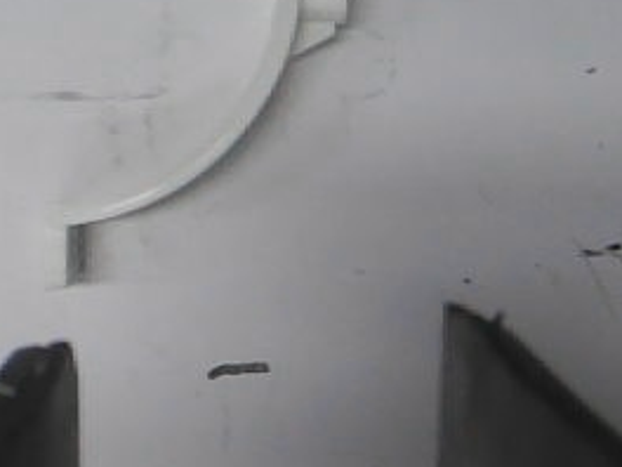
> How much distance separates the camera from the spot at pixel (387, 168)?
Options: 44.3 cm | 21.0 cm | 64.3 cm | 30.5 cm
30.5 cm
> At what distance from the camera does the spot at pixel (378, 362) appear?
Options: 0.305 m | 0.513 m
0.305 m
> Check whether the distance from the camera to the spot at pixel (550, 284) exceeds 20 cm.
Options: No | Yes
Yes
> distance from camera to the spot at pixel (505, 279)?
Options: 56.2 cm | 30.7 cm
30.7 cm
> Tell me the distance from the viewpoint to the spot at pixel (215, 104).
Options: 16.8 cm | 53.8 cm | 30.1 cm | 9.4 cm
30.1 cm
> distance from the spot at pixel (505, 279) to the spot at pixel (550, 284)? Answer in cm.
1.2 cm
